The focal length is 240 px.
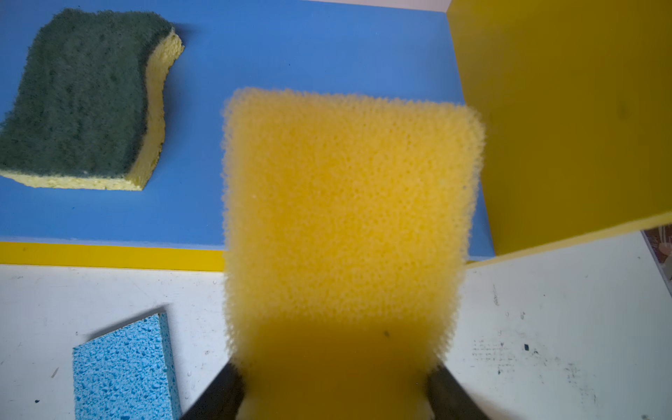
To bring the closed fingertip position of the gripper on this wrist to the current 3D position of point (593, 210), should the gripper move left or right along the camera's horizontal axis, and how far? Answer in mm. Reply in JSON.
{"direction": "right", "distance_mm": 93}

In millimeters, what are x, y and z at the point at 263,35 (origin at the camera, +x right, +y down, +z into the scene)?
(-55, -125, 184)

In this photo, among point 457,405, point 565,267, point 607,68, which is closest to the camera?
point 457,405

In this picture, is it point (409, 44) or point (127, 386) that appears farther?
point (127, 386)

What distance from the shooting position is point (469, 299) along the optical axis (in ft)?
0.879

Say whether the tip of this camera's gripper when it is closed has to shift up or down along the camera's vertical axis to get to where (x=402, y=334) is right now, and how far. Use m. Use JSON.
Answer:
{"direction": "up", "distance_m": 0.018}

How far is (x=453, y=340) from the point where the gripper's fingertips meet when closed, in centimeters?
21.8

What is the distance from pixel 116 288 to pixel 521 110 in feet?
1.229

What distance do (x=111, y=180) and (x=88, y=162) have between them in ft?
0.037

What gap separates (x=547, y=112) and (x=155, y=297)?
34.5 cm

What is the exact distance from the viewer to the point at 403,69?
0.180 m

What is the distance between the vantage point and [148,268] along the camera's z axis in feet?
0.809

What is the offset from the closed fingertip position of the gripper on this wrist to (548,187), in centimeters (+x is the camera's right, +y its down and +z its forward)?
(9.3, -5.9, 0.8)

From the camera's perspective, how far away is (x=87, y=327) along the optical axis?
0.778 ft

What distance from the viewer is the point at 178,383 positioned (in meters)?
0.226

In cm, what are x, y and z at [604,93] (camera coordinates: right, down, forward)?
(9.8, -3.9, 8.5)

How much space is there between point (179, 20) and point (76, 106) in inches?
4.16

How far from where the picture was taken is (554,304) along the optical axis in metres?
0.271

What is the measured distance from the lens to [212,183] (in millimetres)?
141

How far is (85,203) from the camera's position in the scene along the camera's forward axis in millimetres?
133

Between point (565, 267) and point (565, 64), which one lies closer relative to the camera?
point (565, 64)

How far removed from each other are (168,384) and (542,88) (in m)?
0.337

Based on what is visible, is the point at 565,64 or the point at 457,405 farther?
the point at 565,64

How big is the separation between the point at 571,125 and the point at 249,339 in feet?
0.461

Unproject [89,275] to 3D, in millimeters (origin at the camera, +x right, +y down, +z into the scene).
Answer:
(-263, 68, 253)

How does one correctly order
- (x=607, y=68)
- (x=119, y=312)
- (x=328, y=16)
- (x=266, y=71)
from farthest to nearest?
(x=119, y=312) → (x=328, y=16) → (x=266, y=71) → (x=607, y=68)

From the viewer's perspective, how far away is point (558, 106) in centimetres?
10.2
